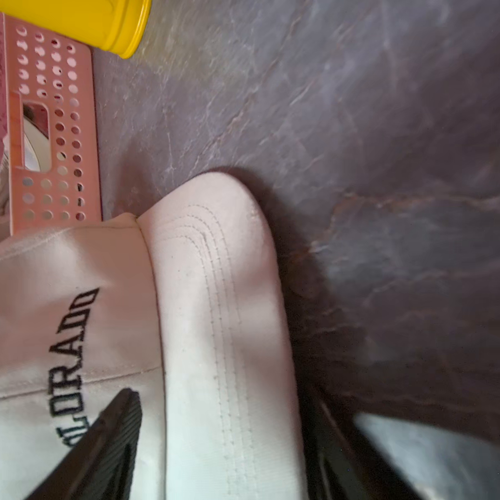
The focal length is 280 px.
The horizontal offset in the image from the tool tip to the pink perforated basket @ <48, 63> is 180 mm left.
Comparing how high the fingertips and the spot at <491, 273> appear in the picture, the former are lower.
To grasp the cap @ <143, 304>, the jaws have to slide left.
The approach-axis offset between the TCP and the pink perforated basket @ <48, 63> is 278 mm.
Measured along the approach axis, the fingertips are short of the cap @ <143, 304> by 54 mm.
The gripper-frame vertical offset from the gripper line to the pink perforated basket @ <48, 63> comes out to 115 mm up.
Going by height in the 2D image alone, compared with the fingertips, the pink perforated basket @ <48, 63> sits higher.
